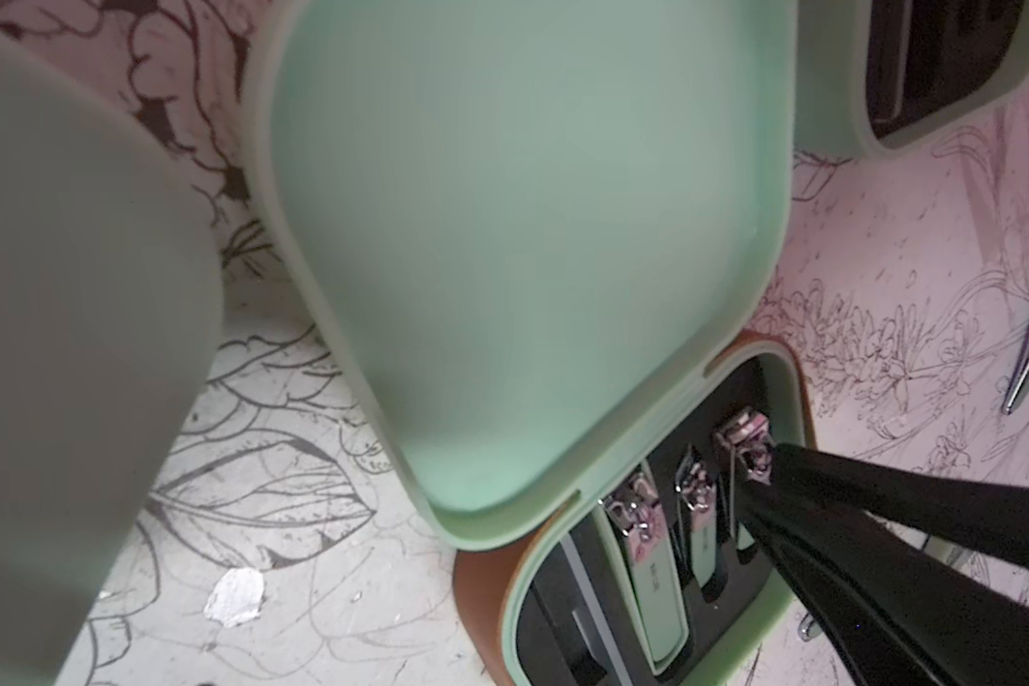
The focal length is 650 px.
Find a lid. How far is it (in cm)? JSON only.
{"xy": [521, 85], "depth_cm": 11.4}
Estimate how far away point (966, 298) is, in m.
0.261
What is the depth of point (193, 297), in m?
0.080
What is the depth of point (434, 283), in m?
0.118
